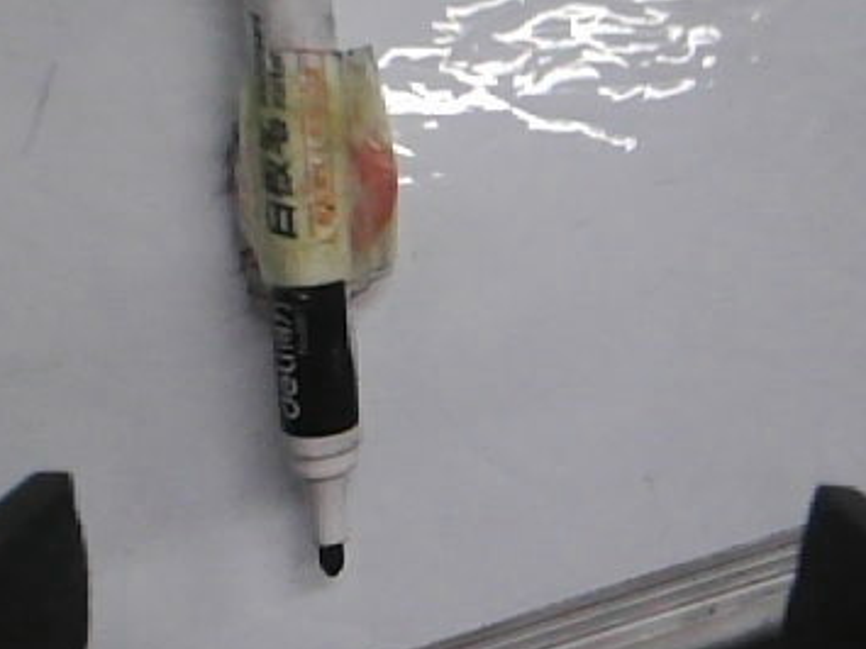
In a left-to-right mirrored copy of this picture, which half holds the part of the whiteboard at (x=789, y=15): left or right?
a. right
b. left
b.
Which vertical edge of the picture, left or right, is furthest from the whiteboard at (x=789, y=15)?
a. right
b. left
b.
